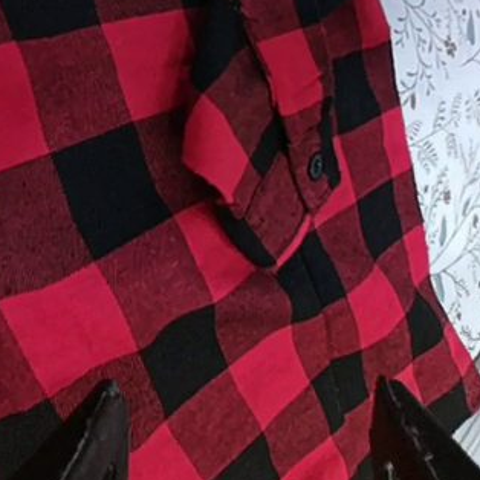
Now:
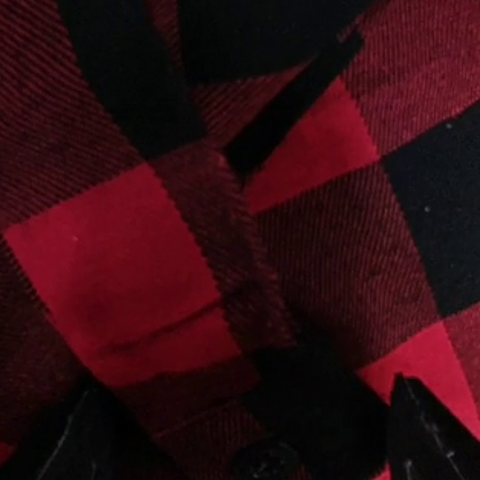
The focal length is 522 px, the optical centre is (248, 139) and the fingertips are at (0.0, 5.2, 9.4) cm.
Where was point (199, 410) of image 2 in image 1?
[306, 131]
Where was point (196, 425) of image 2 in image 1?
[304, 140]
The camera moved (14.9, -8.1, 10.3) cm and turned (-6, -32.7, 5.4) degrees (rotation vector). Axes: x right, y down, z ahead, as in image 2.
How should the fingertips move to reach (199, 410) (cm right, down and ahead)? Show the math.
Match in image 1: (306, 131)
Lens distortion: large, but it has little effect on this depth
Corrected for the turn = (306, 131) rotated by (6, 32.7, -5.4) degrees = (669, 40)
Disparity in x = 669 - 199 = 470 px
Pixels from centre = 669 - 248 = 421 px
Depth = (focal length · move right - pixels from centre · move ahead) / disparity = (522 · 14.9 - 421 · 10.3) / 470 = (7777.8 - 4336.3) / 470 = 3441.5 / 470 = 7.3 cm
Right of the camera ≈ -0.8 cm
Down from the camera ≈ 4.2 cm
From the fingertips = (right, down, depth) - fingertips = (-0.8, 4.2, 7.3) - (0.0, 5.2, 9.4) = (-0.8, -1.0, -2.1) cm
Would the fingertips close on that exact spot? maybe
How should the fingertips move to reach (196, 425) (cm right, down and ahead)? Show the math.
Match in image 1: (304, 140)
Lens distortion: large, but it has little effect on this depth
Corrected for the turn = (304, 140) rotated by (6, 32.7, -5.4) degrees = (666, 52)
Disparity in x = 666 - 196 = 470 px
Pixels from centre = 666 - 248 = 418 px
Depth = (focal length · move right - pixels from centre · move ahead) / disparity = (522 · 14.9 - 418 · 10.3) / 470 = (7777.8 - 4305.4) / 470 = 3472.4 / 470 = 7.4 cm
Right of the camera ≈ -0.8 cm
Down from the camera ≈ 4.5 cm
From the fingertips = (right, down, depth) - fingertips = (-0.8, 4.5, 7.4) - (0.0, 5.2, 9.4) = (-0.8, -0.7, -2.0) cm
Would the fingertips close on that exact spot? maybe
